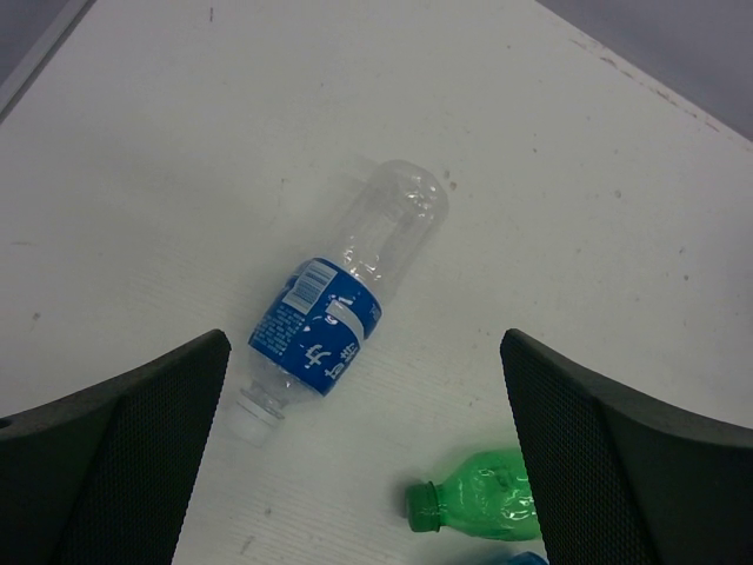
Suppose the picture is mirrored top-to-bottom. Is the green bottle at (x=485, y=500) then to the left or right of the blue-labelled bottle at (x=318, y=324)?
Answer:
Right.
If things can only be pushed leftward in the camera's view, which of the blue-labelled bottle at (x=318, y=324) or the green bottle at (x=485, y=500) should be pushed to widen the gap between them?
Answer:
The blue-labelled bottle.
